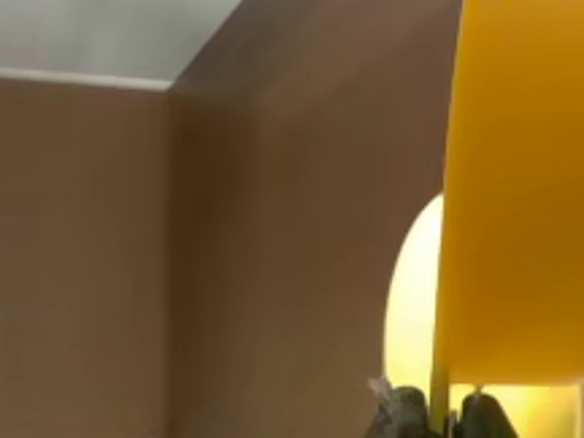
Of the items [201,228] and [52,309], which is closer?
[201,228]

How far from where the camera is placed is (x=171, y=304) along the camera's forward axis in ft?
3.462

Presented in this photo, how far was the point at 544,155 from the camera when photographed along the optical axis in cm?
9.0

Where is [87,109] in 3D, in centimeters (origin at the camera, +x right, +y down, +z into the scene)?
(-23.1, -13.1, 107.7)

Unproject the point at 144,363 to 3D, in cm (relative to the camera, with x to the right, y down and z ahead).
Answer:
(-15.5, 15.6, 104.3)

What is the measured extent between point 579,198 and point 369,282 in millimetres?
472

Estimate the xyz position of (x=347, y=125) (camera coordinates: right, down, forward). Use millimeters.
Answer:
(40, -64, 600)

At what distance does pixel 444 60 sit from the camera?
1.555 feet

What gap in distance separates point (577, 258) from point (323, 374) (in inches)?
21.28

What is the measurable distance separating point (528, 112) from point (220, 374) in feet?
2.571

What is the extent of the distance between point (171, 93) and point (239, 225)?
34.4 cm

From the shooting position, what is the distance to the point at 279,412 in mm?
700

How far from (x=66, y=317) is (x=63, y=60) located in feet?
0.923

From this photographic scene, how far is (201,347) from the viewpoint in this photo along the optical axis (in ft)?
3.017

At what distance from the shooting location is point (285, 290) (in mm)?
699

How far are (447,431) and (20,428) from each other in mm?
968

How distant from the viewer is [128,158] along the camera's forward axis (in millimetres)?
1083

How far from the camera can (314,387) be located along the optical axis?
0.636m

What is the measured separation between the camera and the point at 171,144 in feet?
3.596
